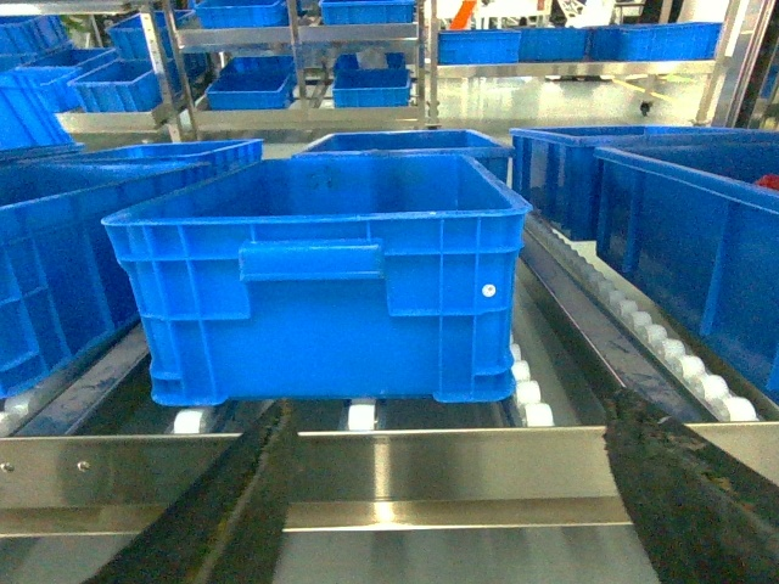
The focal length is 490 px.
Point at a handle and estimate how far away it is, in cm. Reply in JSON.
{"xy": [318, 258], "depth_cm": 34.8}
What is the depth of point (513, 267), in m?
0.368
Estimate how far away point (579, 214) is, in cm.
82.6
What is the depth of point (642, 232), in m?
0.642
